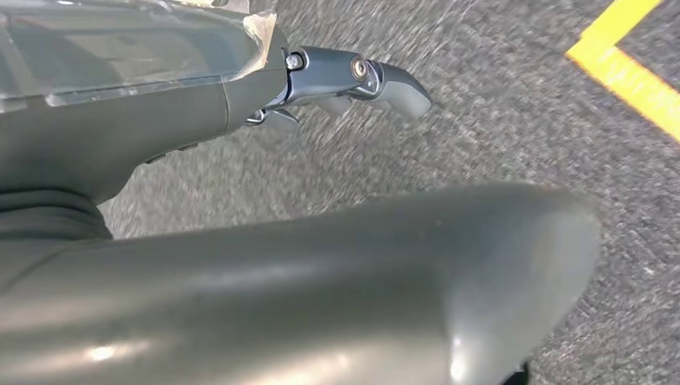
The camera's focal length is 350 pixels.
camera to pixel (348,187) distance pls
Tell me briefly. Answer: The range from the camera to pixel (348,187) is 63.7cm.
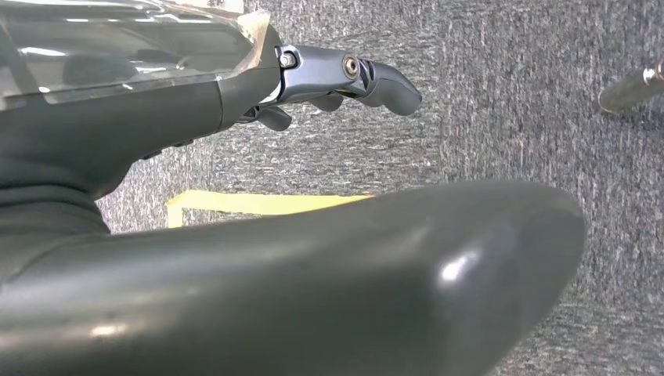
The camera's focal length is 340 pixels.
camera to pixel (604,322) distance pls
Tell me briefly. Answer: The range from the camera to pixel (604,322) is 54.5cm.
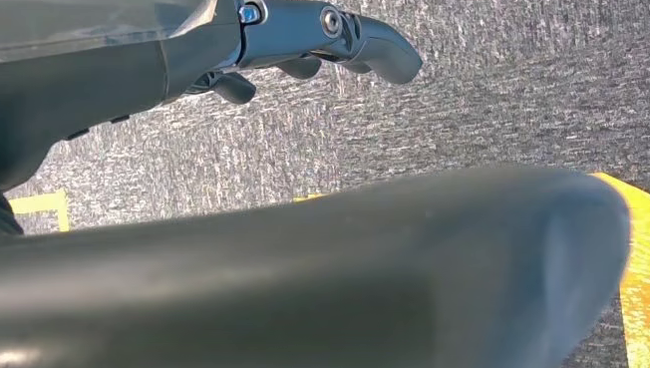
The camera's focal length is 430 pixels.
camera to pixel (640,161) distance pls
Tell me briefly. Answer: The range from the camera to pixel (640,161) is 48.3cm.
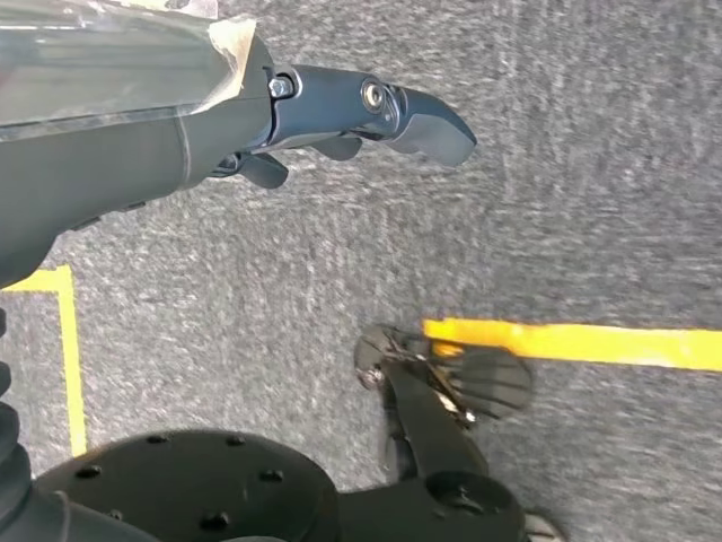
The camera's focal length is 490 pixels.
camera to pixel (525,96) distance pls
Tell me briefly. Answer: The range from the camera to pixel (525,96) is 56.4cm.
